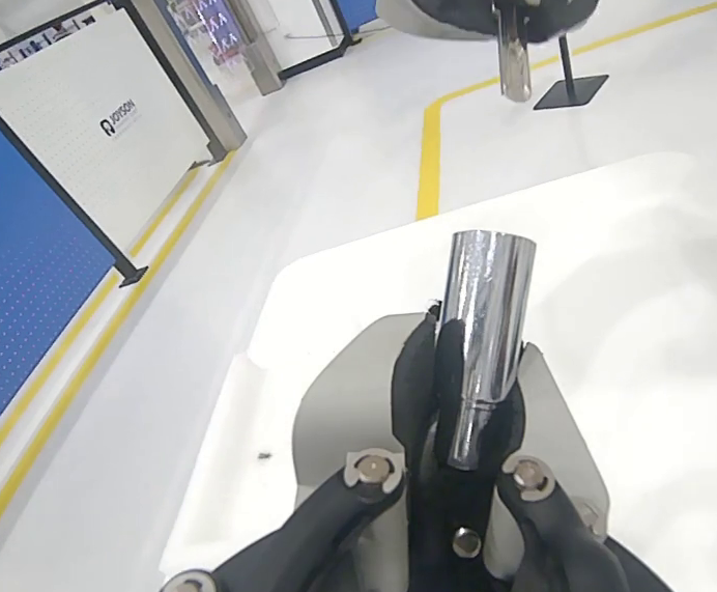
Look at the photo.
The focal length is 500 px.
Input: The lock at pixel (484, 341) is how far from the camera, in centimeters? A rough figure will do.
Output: The camera sees the lock at pixel (484, 341) at a depth of 10 cm.
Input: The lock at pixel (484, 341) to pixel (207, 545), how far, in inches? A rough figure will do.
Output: Measured in 3D, the distance from the lock at pixel (484, 341) to pixel (207, 545) is 15 in.
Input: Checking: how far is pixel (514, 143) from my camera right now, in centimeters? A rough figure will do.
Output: Along the camera's viewing axis, pixel (514, 143) is 224 cm out.
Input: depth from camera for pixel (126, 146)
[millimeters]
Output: From where the picture was taken, pixel (126, 146) is about 3197 mm away.
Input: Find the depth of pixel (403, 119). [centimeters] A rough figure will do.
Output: Looking through the camera, pixel (403, 119) is about 302 cm away.
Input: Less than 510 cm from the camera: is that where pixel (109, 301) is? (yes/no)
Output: yes
